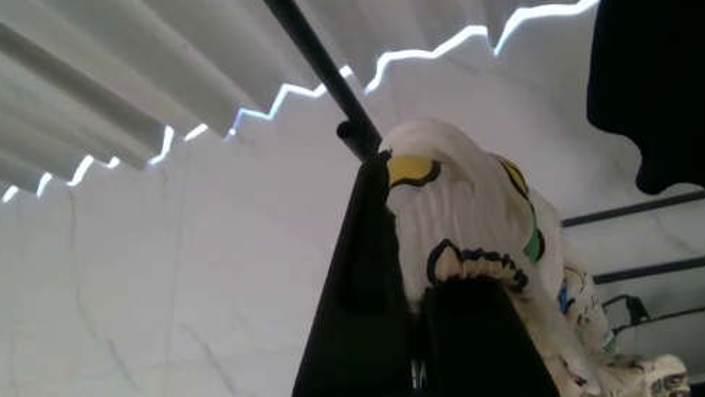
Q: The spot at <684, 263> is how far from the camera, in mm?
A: about 1002 millimetres
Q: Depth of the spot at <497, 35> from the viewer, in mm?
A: about 1310 millimetres
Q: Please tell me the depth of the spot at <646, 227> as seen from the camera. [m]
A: about 1.051 metres
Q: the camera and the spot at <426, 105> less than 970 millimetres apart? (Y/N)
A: N
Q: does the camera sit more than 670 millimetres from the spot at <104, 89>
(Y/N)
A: Y
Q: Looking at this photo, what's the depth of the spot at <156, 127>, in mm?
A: about 1605 millimetres
